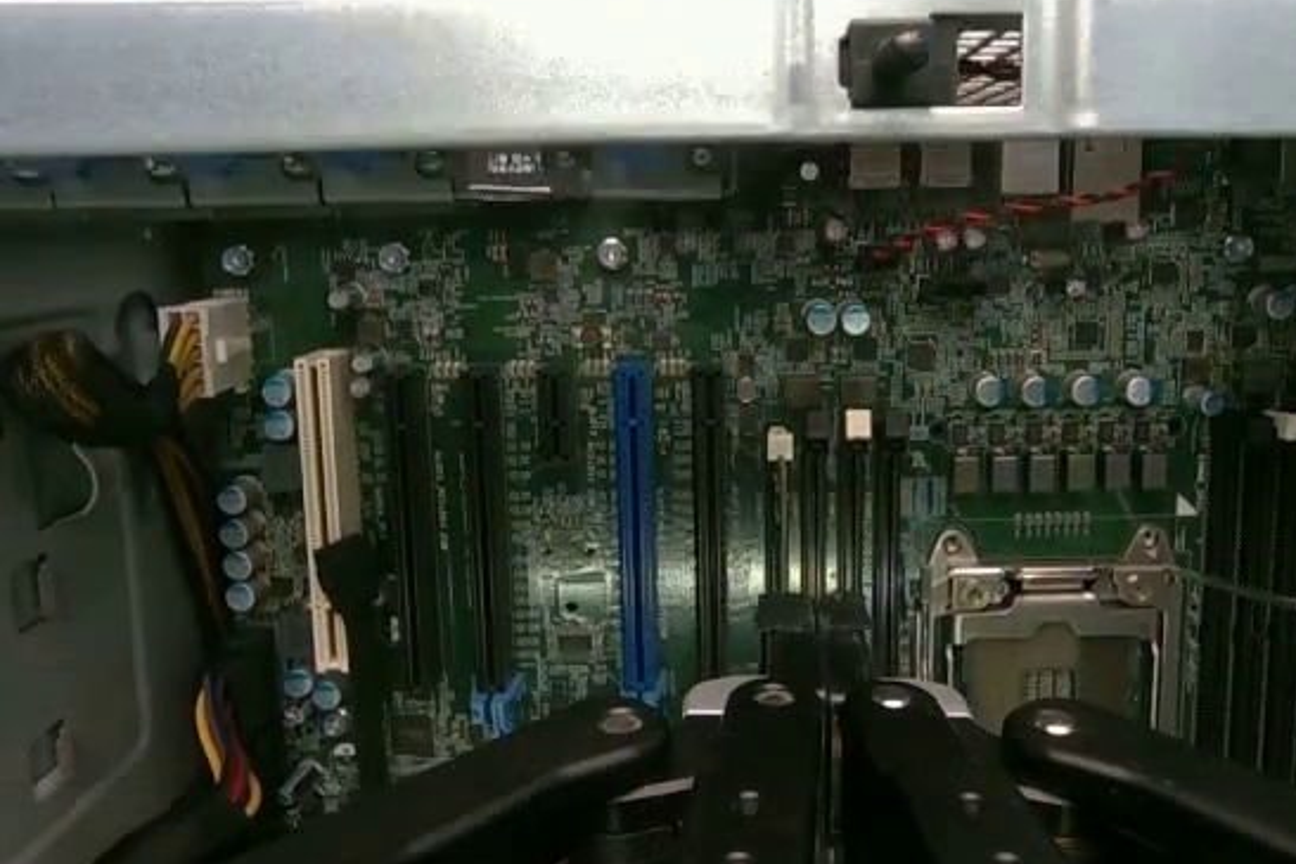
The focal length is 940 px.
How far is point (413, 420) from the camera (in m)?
0.253
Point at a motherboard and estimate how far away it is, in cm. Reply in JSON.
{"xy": [548, 351], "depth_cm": 25.4}
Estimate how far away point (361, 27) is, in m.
0.097
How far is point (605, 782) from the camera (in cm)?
8.9
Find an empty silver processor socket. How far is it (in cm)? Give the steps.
Pixel: (1055, 600)
Endpoints: (932, 628), (1181, 628)
Apparent size = 1181 - 932 = 249 px
Real size ≈ 7.1 cm
Distance = focal length * real size / apparent size = 940 * 7.1 / 249 = 26.8 cm
